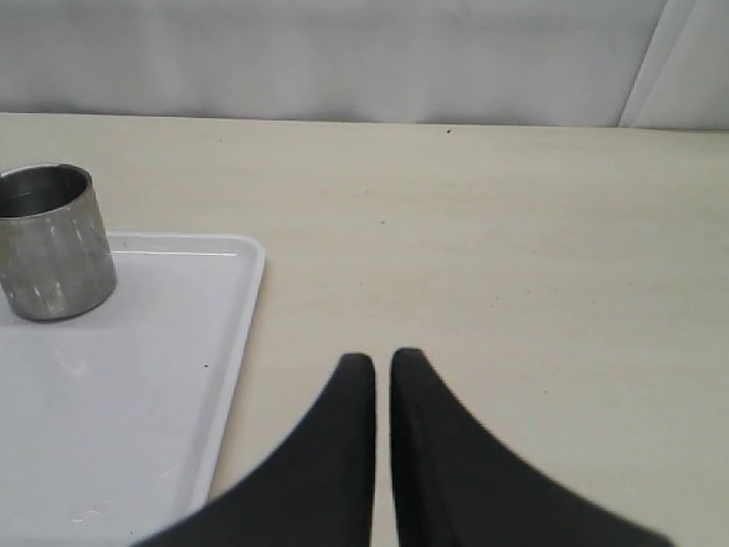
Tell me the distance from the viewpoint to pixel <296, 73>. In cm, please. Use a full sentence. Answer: Pixel <296, 73> appears at a camera distance of 65 cm.
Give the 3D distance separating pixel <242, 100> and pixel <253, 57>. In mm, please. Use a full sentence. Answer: Measured in 3D, the distance from pixel <242, 100> to pixel <253, 57> is 51 mm.
